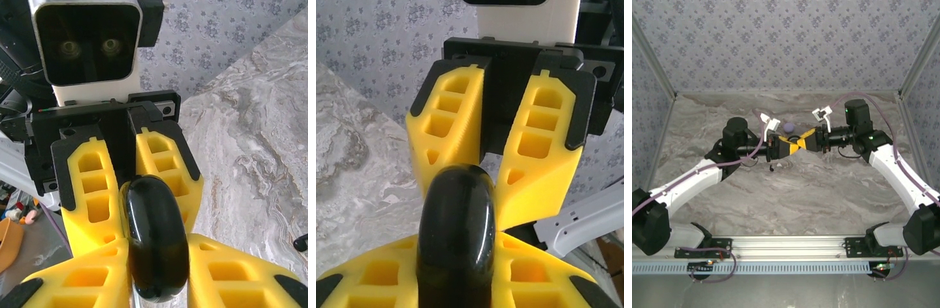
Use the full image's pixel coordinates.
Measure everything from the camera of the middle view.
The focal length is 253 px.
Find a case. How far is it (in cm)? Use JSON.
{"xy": [456, 231], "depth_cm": 5.9}
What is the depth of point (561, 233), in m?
0.40
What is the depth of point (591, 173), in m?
0.71
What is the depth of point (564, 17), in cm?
12.5
